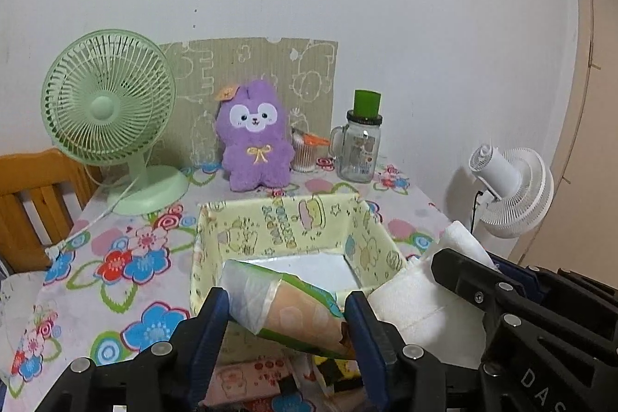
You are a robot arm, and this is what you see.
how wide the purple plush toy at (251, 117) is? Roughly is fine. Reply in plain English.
Probably around 5 inches.
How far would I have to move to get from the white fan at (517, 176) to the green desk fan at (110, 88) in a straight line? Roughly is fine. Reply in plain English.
The distance is about 37 inches.
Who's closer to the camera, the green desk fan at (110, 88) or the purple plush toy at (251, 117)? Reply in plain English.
Going with the green desk fan.
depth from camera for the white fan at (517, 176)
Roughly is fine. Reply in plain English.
Its depth is about 23 inches.
